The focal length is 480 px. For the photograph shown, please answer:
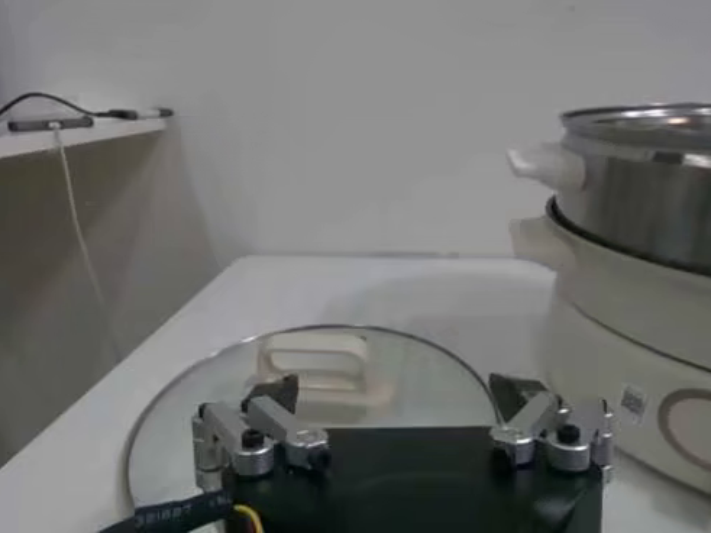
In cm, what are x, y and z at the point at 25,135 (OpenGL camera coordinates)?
(-32.3, 12.8, -47.3)

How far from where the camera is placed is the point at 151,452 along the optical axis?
349 millimetres

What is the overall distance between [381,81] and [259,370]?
1.415ft

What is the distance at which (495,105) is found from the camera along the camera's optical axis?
24.31 inches

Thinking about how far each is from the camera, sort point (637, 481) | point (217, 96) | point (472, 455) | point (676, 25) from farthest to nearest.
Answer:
1. point (217, 96)
2. point (676, 25)
3. point (637, 481)
4. point (472, 455)

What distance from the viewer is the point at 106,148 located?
0.732m

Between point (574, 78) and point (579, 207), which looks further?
point (574, 78)

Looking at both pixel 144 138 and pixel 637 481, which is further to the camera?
pixel 144 138

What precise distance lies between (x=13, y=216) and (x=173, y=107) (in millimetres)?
358

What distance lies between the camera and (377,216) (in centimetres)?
70.1

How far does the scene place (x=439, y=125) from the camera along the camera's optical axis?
0.639 m

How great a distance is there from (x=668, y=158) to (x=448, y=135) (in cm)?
41.7

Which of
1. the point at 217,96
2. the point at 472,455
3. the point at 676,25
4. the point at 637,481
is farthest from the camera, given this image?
the point at 217,96

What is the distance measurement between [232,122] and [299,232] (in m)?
0.184

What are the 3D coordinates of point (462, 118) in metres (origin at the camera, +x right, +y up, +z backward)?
(0.143, 0.197, -0.631)

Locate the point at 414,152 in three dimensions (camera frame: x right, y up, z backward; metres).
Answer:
(0.083, 0.157, -0.658)

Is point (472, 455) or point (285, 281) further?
point (285, 281)

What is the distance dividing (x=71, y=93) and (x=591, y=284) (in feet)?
2.465

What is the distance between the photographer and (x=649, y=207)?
0.262 m

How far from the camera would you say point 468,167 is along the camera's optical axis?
2.142 feet

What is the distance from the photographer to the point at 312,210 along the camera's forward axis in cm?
71.5

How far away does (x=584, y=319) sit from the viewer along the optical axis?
1.082 feet

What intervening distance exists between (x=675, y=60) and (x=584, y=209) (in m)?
0.401
